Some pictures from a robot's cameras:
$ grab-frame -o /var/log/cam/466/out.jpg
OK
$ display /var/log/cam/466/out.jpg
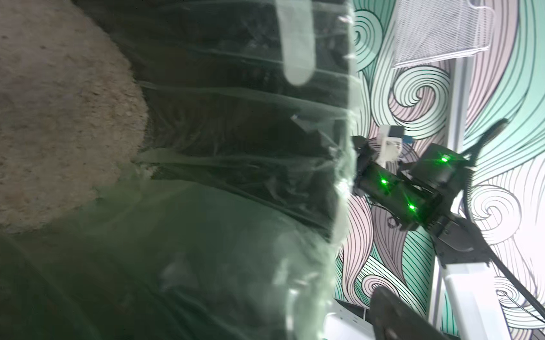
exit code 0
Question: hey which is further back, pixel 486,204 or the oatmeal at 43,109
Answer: pixel 486,204

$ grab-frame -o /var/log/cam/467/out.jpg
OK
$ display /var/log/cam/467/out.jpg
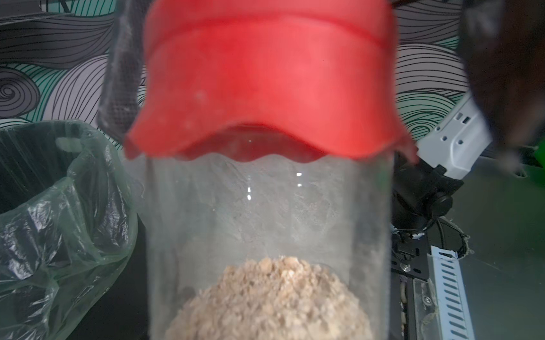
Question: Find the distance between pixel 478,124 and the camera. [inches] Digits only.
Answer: 10.8

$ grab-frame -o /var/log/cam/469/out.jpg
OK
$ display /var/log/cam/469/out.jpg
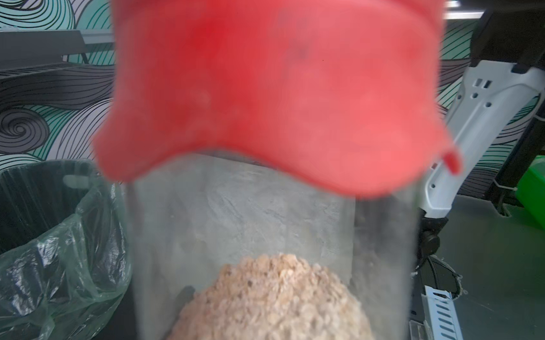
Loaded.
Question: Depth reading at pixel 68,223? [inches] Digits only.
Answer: 7.0

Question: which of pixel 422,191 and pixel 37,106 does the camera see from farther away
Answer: pixel 37,106

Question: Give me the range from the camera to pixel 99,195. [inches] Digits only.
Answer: 8.4

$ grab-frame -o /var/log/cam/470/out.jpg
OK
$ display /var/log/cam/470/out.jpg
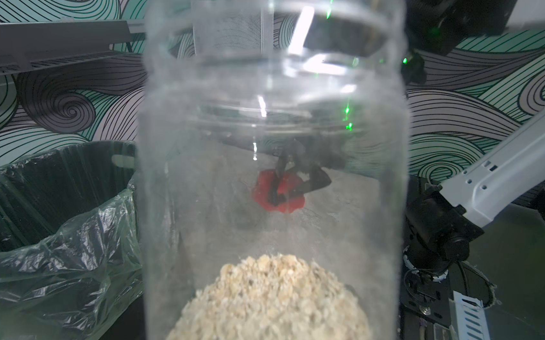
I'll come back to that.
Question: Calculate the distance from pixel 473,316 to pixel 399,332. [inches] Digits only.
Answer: 16.3

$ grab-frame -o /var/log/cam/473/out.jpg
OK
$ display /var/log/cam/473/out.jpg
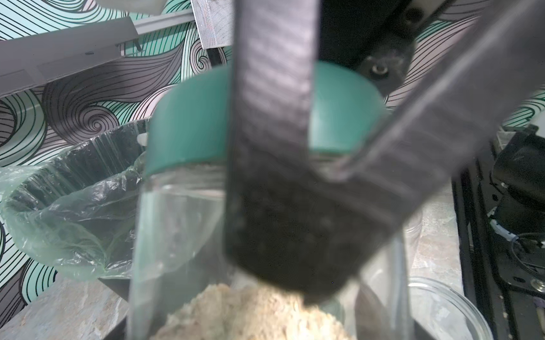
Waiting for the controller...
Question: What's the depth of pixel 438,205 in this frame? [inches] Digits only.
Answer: 15.8

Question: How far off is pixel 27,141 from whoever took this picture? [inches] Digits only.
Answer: 16.5

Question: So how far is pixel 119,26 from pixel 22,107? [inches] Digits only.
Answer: 9.7

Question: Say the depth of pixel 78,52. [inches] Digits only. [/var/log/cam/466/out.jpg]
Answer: 6.8

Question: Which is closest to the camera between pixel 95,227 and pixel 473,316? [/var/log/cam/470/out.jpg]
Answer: pixel 95,227

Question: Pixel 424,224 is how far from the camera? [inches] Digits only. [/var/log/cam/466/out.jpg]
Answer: 14.1

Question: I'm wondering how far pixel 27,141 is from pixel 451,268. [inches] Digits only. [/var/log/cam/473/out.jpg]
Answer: 31.0

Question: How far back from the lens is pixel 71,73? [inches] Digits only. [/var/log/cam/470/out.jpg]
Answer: 19.5

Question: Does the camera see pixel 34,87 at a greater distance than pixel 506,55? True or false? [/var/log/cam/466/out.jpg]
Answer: False.

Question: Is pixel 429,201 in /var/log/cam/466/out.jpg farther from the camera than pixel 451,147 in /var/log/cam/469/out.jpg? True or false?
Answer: True.

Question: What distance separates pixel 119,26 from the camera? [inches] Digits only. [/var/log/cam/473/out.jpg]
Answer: 15.6

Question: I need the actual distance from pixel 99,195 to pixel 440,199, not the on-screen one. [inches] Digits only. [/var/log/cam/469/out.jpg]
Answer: 17.5

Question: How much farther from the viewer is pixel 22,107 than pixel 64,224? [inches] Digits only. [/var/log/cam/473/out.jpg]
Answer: 8.7

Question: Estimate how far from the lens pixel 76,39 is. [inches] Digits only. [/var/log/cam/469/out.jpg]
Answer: 15.9

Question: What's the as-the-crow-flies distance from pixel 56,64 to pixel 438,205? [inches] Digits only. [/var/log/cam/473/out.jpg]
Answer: 26.7

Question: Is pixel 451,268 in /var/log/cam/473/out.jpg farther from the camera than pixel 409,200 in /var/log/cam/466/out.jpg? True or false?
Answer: False.

